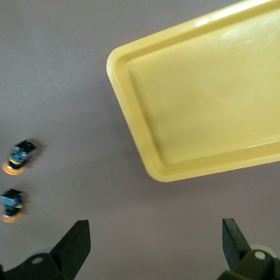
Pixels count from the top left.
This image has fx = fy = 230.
Which way is the yellow tray at (227, 93), left or right of the gripper jaws? right
How far in front of the tool tip does the yellow tray at (227, 93) sit along the approach axis, ignoring sideways offset? 0.242 meters
up or down in the picture so the gripper points at the yellow tray at (227, 93) up
